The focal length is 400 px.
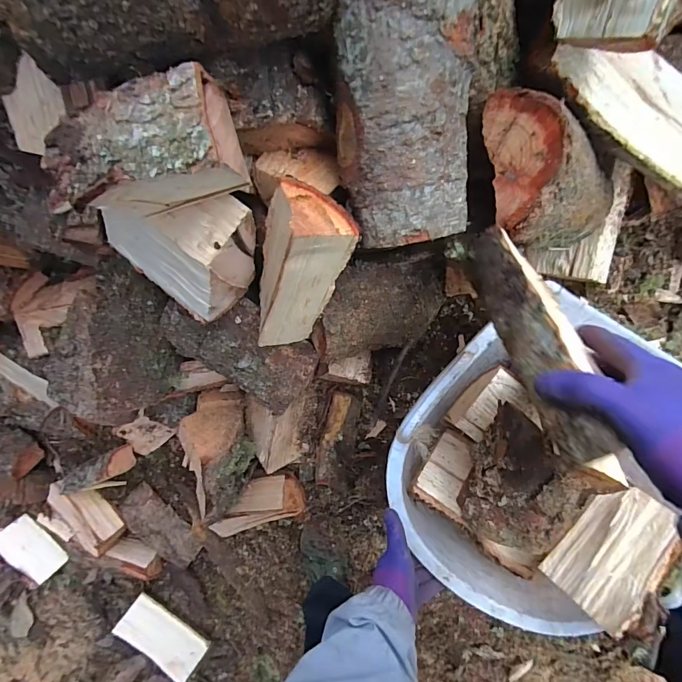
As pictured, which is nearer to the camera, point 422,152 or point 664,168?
point 422,152

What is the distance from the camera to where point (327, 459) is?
79.8 cm

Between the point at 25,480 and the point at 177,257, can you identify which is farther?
the point at 25,480

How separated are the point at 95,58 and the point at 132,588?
128.0 centimetres

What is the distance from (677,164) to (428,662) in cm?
113.5

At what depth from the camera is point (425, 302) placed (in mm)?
586

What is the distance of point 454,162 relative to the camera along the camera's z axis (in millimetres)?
372

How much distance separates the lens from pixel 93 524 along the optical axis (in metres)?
1.00

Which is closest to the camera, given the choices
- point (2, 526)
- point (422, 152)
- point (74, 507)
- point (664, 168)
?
point (422, 152)

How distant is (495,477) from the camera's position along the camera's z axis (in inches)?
21.32

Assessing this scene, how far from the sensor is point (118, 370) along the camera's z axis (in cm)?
58.6

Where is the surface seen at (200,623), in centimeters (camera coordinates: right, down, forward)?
(-38.9, 78.2, 111.7)

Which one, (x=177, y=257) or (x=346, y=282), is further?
(x=346, y=282)

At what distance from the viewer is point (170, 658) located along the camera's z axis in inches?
41.56

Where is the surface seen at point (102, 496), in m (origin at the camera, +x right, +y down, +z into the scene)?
(-0.623, 0.406, 1.056)

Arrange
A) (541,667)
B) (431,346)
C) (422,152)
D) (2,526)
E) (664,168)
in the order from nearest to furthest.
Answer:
1. (422,152)
2. (664,168)
3. (431,346)
4. (541,667)
5. (2,526)

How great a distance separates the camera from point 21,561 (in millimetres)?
1130

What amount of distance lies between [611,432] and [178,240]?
42.2cm

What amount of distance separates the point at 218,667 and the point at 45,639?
1.891 ft

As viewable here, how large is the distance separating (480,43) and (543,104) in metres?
0.09

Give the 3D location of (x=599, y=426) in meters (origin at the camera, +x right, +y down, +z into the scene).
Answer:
(0.185, 0.061, 0.289)

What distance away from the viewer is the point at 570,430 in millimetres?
308

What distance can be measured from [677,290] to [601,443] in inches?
17.78
